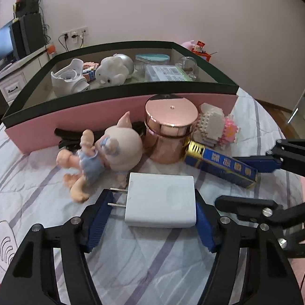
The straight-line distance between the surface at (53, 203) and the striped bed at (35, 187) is 3 cm.
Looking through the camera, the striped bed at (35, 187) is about 11 cm away.
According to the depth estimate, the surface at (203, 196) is 12 cm from the camera.
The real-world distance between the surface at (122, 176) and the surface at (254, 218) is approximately 11 cm.
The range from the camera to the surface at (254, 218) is 8 cm.
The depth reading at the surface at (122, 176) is 12 cm.
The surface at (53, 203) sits 10 cm from the camera.
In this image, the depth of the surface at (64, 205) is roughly 10 cm.
